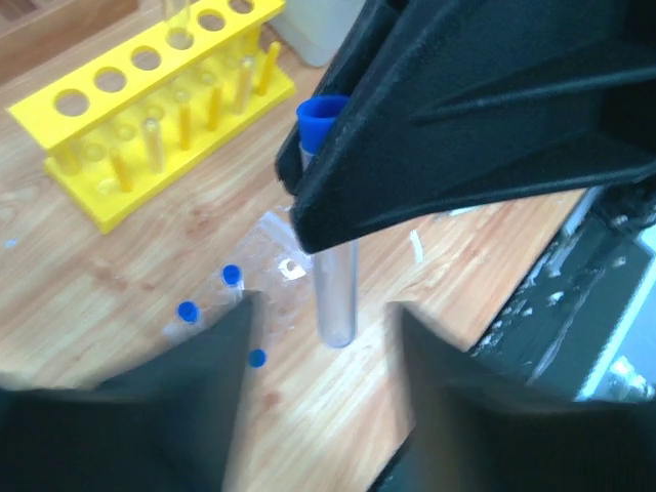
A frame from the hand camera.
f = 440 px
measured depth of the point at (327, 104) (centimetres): 9.4
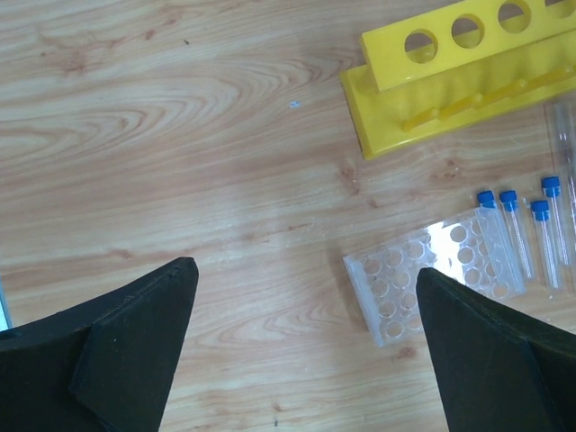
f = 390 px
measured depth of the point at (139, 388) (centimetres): 10.3
